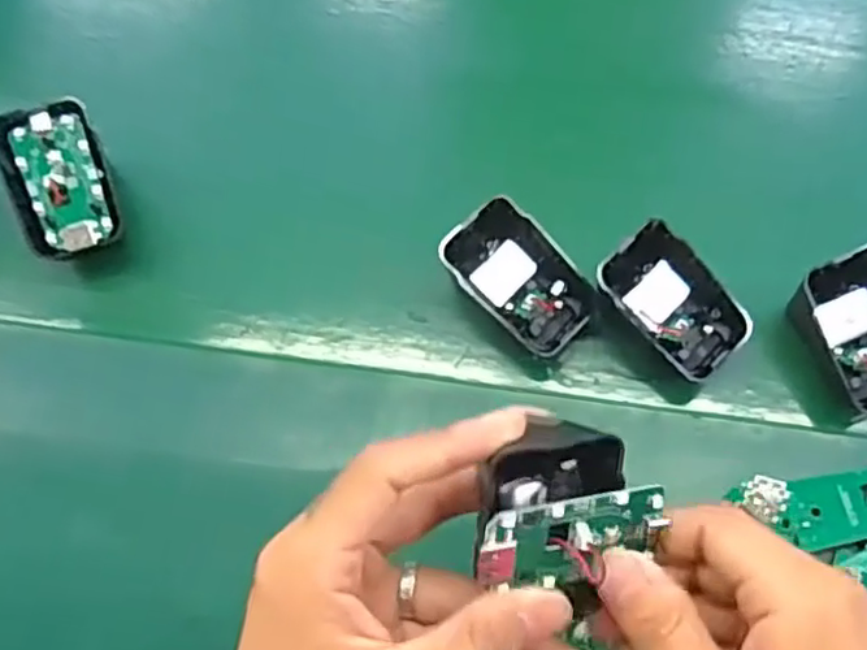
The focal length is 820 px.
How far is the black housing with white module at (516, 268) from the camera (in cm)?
37.3
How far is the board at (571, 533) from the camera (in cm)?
25.3
